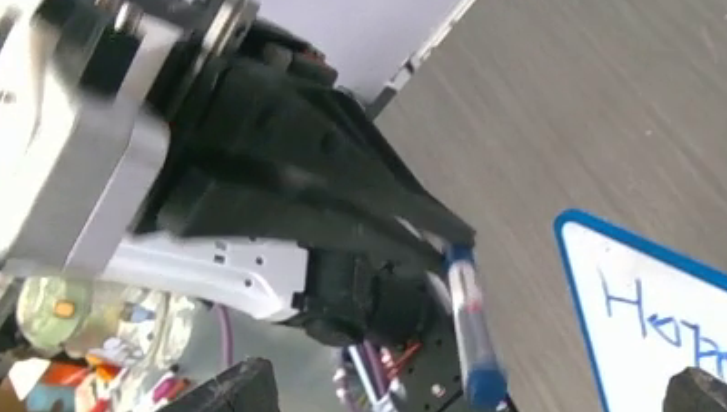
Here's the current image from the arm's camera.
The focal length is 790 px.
**What's the camera's distance to the point at (113, 276)? No need to be exact. Tell me briefly.**
56 centimetres.

**What's the camera's distance to the point at (493, 28)? No need to be exact. Tell me briefly.**
Estimated at 76 centimetres.

**The point at (304, 353) to the point at (720, 120), how far? No need to be exact. Tell me briefly.**
Straight line: 48 centimetres.

**What distance is there between the point at (113, 276) and the point at (493, 28)? No need to be exact. Tell me briefly.**
Approximately 42 centimetres.

**The point at (471, 26) — depth? No need to be exact. Tell me briefly.**
The camera is 79 centimetres from the point at (471, 26).

**Find the distance between the point at (135, 82) and the point at (293, 117). No need to be exact. Tell me briefly.**
Close to 6 centimetres.

**Quick one: depth of the point at (720, 120)? No need to be exact. Tell me briefly.**
Roughly 55 centimetres from the viewpoint.

